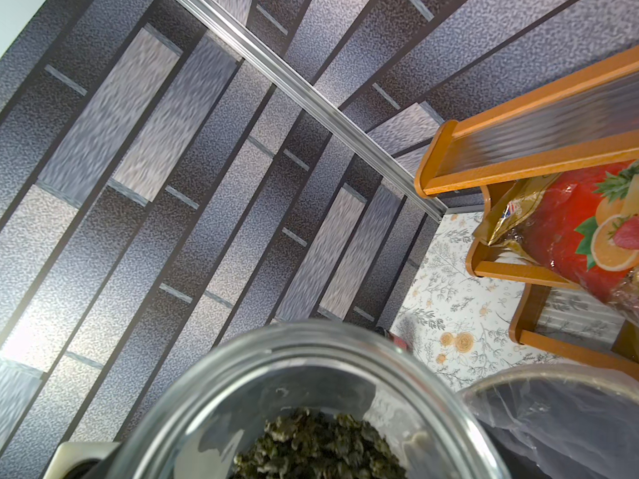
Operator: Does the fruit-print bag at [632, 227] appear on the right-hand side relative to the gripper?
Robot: yes
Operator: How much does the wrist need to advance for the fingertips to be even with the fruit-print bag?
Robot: 18.3 cm
